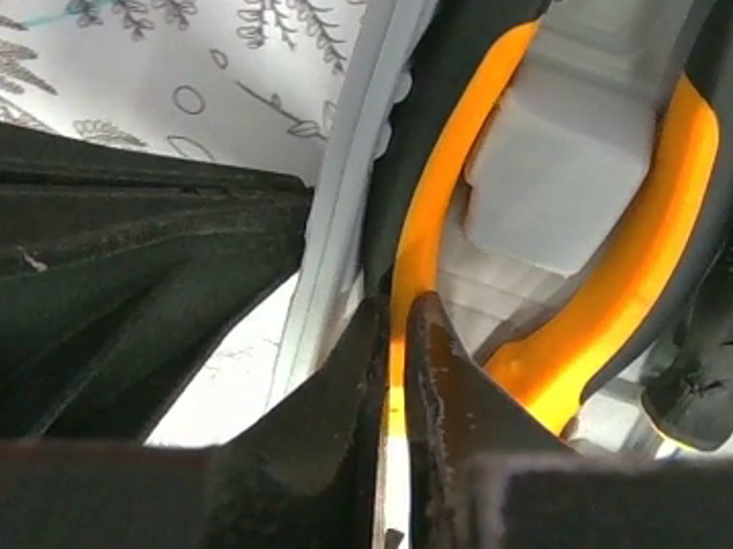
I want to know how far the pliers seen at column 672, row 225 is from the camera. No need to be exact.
13 centimetres.
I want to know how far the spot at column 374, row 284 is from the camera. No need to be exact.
15 centimetres.
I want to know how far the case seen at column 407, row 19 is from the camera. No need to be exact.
12 centimetres.
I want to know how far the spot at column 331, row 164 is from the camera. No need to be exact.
14 centimetres.
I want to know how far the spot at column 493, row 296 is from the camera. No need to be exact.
16 centimetres.
